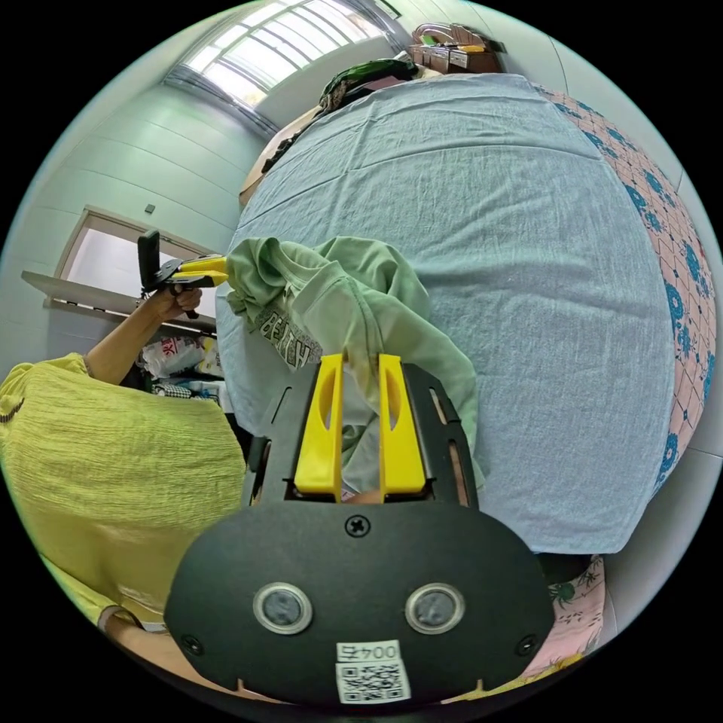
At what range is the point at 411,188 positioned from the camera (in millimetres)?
329

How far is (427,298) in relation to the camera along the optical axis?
25.6 centimetres

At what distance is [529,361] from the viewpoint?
0.221 m

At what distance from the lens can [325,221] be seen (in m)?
0.438

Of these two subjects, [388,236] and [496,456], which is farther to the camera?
[388,236]

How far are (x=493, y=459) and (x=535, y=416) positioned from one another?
0.259 ft

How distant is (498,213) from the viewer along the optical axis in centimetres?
24.4

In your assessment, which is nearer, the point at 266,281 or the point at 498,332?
the point at 498,332

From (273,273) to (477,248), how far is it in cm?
37.0

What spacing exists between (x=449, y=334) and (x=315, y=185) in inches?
23.40

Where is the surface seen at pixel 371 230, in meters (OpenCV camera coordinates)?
(0.025, -0.271, 0.368)

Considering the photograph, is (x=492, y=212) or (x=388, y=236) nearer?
(x=492, y=212)

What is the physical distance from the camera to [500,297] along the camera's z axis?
24.5cm

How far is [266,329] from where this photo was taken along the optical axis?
44.0cm

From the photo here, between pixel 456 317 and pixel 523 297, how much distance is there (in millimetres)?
101

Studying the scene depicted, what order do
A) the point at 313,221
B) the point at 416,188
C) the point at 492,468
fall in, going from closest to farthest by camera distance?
1. the point at 492,468
2. the point at 416,188
3. the point at 313,221

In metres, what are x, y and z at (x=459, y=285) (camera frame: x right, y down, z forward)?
(0.147, -0.120, 0.275)

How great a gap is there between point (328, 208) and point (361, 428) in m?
0.512

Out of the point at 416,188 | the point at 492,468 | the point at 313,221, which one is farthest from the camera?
the point at 313,221

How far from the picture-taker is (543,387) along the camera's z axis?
0.208 meters

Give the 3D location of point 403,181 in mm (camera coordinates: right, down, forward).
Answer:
(94, -393, 339)

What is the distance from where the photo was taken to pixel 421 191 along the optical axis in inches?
12.49

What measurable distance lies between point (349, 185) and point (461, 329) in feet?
1.494
